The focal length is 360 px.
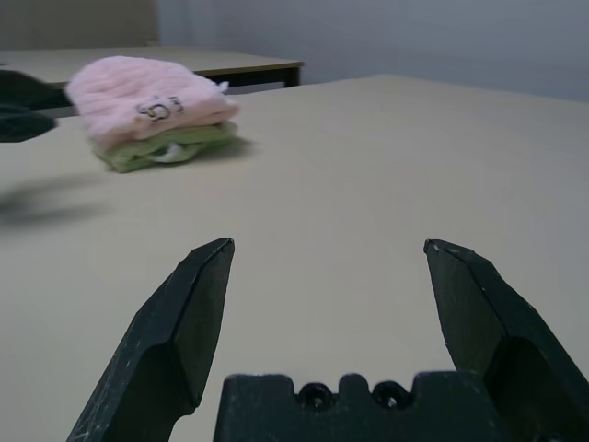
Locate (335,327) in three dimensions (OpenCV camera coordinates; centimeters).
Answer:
(2.4, 6.1, 20.7)

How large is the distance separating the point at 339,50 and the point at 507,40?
1.913 ft

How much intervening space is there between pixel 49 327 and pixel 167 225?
12.3 cm

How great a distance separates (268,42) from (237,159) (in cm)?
134.8

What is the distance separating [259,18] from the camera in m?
1.602

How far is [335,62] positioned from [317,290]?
1.305 meters

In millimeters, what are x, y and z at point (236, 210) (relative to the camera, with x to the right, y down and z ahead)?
(-51, -9, 335)

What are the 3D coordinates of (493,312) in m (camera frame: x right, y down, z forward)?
(0.047, 0.022, 0.085)

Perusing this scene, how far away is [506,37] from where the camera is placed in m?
0.928

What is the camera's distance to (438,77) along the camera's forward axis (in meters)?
1.092

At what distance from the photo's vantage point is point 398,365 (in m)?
0.186

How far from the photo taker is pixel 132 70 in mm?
427

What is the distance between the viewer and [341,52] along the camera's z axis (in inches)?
52.35

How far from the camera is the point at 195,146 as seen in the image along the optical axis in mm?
467

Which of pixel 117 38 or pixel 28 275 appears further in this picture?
pixel 117 38

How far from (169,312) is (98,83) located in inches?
16.58

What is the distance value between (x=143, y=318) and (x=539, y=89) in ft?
3.631

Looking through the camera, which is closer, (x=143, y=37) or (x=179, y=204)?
(x=179, y=204)

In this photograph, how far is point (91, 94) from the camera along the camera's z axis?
1.346ft

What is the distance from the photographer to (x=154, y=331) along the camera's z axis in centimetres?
8.2

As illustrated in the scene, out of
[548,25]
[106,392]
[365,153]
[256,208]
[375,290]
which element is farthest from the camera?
[548,25]

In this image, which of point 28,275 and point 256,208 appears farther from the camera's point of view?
point 256,208

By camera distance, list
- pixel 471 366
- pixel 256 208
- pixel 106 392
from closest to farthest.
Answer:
1. pixel 106 392
2. pixel 471 366
3. pixel 256 208
